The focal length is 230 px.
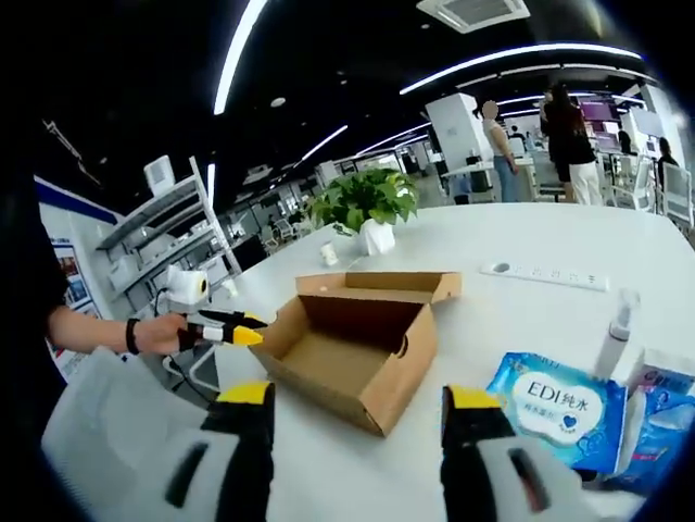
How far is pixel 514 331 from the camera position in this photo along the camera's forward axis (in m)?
0.278

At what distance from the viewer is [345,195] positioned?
26.65 inches

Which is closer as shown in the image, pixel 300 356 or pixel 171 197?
pixel 300 356

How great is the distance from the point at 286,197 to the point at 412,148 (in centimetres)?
363.5

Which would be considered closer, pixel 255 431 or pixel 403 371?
pixel 255 431

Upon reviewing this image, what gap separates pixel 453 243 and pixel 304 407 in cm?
58.9

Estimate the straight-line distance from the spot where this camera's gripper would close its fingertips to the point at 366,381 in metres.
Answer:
0.202

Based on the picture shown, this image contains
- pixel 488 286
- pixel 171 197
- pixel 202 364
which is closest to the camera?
pixel 488 286

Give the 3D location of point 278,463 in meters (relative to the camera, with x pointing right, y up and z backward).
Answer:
(-0.104, -0.242, -0.216)

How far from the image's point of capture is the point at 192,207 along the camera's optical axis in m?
2.448

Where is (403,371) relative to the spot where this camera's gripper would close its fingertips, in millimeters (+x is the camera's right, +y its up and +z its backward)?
(39, -45, -106)

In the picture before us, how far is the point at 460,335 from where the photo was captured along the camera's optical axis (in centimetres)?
32.4

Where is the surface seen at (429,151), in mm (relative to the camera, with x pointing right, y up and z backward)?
(1883, 3370, -5120)

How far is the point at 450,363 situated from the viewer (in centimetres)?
28.6

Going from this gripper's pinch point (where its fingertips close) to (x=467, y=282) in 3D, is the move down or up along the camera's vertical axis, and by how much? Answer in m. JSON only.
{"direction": "up", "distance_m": 0.051}

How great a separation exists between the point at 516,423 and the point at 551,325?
0.628 ft

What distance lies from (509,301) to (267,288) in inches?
34.54

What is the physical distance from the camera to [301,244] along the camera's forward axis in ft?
5.199

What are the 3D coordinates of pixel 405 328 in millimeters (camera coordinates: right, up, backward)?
(71, -72, -328)

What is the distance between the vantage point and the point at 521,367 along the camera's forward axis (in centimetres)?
19.0

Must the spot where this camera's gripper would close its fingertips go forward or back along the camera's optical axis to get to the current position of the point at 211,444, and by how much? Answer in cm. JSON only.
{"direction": "back", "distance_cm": 7.7}

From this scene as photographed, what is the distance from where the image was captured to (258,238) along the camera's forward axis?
111.74 inches

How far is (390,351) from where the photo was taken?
13.75 inches

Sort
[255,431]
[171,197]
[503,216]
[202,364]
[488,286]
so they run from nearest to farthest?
[255,431]
[488,286]
[503,216]
[202,364]
[171,197]

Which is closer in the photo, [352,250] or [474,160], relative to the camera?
[352,250]

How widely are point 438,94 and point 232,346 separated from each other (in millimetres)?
5891

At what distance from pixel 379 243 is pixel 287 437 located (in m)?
0.651
